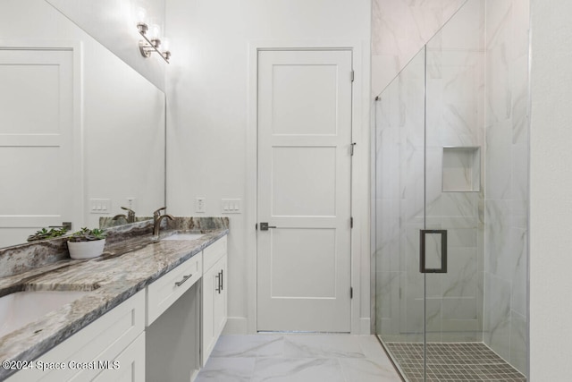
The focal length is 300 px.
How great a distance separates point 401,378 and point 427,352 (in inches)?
15.7

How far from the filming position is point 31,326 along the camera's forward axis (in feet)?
2.35

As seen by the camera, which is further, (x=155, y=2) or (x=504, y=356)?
(x=155, y=2)

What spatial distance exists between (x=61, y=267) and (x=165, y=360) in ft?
2.81

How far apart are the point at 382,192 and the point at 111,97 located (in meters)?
2.00

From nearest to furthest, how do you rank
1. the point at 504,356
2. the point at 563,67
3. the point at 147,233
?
1. the point at 563,67
2. the point at 504,356
3. the point at 147,233

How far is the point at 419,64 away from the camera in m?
1.84

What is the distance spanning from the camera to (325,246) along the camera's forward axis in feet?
8.45

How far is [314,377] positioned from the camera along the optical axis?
197 cm

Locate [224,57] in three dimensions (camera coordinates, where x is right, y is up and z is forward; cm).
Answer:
(-52, 112, 257)

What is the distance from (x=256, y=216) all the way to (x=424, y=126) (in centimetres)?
146

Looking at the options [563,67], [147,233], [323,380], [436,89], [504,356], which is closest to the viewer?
[563,67]

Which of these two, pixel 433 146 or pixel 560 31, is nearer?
pixel 560 31

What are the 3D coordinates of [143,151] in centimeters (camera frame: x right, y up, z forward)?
(-107, 29, 227)

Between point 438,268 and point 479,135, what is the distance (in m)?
0.71

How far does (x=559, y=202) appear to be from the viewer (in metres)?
0.66

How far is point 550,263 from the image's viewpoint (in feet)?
2.22

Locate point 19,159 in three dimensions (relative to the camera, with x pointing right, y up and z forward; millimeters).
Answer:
(-1102, 129, 1257)

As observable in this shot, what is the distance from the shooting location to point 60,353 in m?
0.72

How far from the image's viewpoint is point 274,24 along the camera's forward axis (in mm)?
2561

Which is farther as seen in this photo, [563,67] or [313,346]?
[313,346]

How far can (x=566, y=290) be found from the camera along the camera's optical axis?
0.64 metres

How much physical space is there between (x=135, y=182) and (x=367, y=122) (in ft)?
6.14
